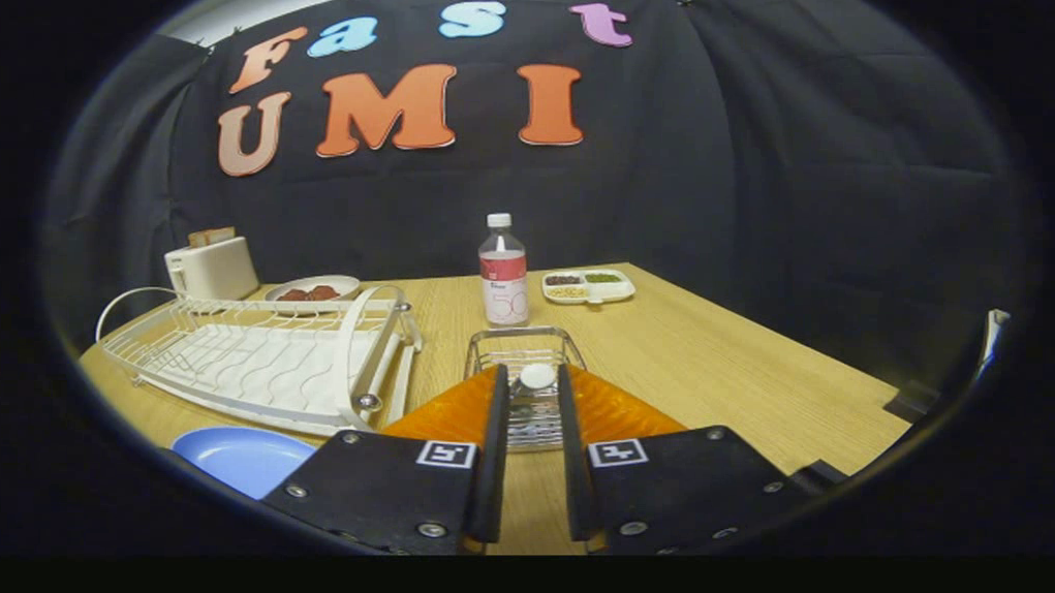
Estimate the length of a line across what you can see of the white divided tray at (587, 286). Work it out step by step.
True span ≈ 16.2 cm
Edge pixels: (541, 286), (634, 286)
Apparent span = 634 - 541 = 93 px
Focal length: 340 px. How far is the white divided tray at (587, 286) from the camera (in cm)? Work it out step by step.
Depth = focal length * true span / apparent span = 340 * 16.2 / 93 = 59.2 cm
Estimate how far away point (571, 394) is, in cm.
11.4
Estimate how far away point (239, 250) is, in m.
0.524
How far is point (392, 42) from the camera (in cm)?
60.7
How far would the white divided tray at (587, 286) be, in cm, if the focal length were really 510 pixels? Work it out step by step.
Depth = focal length * true span / apparent span = 510 * 16.2 / 93 = 88.8 cm
